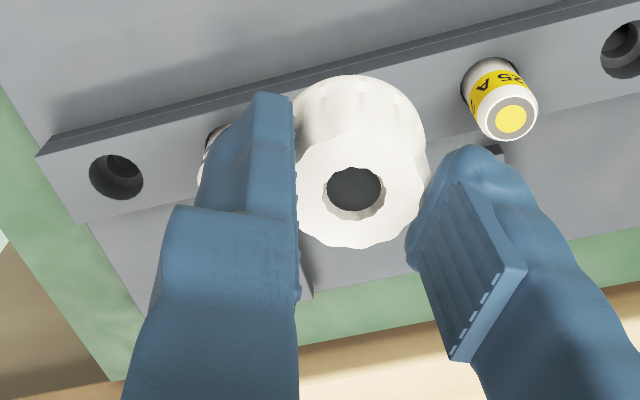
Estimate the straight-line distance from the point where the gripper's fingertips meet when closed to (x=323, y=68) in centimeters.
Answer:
10.7

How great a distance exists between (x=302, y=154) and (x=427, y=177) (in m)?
0.031

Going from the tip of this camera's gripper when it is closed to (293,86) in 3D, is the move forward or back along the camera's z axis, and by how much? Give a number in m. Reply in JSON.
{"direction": "forward", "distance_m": 0.089}

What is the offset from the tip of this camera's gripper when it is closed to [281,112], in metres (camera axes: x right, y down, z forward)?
(0.001, -0.008, -0.018)

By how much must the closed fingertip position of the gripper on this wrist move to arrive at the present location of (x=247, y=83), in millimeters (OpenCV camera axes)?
(-22, -39, 106)

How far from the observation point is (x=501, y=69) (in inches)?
8.68

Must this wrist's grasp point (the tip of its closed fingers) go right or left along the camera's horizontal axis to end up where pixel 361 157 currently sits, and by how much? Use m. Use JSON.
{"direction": "right", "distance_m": 0.020}

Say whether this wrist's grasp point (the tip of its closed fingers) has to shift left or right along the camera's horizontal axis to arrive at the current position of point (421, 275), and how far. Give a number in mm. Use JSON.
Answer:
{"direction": "right", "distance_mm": 36}

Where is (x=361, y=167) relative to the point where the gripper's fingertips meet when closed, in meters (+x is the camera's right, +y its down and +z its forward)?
(0.020, 0.004, -0.012)

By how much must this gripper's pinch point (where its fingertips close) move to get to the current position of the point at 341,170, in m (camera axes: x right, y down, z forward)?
(0.015, 0.005, -0.009)

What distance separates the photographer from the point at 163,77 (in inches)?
10.02

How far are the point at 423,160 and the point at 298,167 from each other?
0.099ft

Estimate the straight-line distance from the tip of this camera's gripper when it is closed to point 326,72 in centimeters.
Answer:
10.2

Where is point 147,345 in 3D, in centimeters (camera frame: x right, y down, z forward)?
(-2.0, 1.7, 6.8)

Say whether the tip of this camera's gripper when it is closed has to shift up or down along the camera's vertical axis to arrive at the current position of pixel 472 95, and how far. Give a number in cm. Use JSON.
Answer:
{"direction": "up", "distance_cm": 2.8}

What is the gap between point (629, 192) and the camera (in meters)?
0.289

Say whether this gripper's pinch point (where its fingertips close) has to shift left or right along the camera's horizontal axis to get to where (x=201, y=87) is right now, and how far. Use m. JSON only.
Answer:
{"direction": "left", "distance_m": 0.042}

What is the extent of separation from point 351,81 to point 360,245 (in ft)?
0.138

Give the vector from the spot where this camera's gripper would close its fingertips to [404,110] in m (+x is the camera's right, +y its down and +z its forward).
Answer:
(0.032, -0.011, 0.000)

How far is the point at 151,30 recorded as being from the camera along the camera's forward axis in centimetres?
24.3
